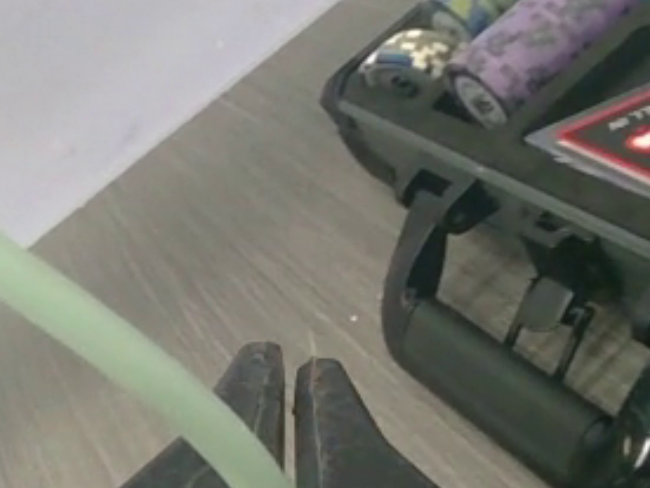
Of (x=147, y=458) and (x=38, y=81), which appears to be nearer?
(x=147, y=458)

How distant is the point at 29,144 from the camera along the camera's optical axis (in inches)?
25.97

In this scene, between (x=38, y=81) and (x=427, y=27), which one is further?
(x=38, y=81)

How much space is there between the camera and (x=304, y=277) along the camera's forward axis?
0.442 meters

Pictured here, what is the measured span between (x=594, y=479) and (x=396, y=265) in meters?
0.118

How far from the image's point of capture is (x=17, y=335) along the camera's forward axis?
0.526 metres

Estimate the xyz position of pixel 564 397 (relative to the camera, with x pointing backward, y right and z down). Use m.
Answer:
(-0.298, 0.070, 0.045)

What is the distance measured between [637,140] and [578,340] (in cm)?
6.6

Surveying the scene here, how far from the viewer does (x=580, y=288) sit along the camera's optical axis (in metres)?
0.316

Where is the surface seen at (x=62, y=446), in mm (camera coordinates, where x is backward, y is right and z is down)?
(-441, -114, 88)

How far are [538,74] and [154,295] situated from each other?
0.219 meters

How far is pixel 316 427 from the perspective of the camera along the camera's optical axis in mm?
109

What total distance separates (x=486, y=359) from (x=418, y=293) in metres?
0.047

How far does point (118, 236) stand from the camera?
0.549 metres

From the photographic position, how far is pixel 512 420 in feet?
1.006

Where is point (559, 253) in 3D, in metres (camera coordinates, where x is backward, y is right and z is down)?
(-0.310, 0.071, 0.003)

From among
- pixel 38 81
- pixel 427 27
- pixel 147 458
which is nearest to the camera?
pixel 147 458

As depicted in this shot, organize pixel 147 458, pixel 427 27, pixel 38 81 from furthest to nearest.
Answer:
1. pixel 38 81
2. pixel 427 27
3. pixel 147 458

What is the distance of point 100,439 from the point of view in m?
0.431

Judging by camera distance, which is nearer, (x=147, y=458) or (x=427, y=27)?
(x=147, y=458)

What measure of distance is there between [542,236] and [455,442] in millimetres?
76

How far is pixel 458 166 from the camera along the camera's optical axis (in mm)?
357

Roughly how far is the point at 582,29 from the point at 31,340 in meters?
0.310
